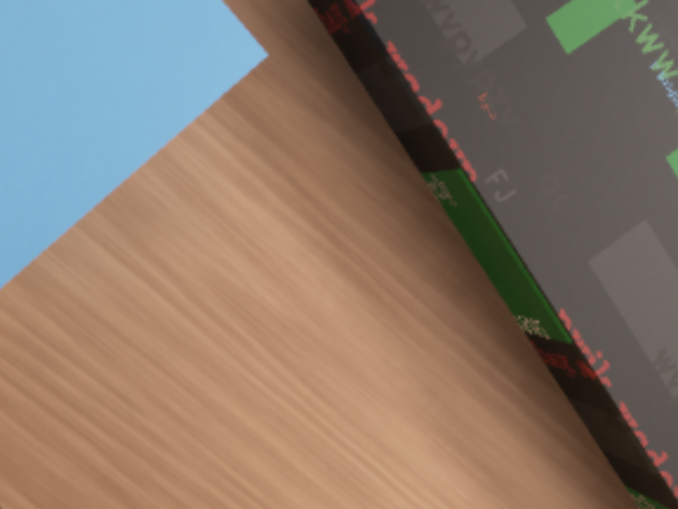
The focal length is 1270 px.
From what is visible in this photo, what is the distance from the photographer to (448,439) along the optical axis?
20.7cm

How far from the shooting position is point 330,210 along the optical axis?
0.663ft

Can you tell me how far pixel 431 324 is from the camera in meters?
0.206

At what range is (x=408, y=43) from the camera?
0.180 metres

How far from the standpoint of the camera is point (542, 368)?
210mm

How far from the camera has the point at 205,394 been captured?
19.9 centimetres

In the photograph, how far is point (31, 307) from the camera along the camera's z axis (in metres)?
0.194

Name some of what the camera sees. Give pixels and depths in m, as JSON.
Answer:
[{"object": "block", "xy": [10, 55], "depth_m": 0.148}]

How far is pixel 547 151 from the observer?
0.185 meters
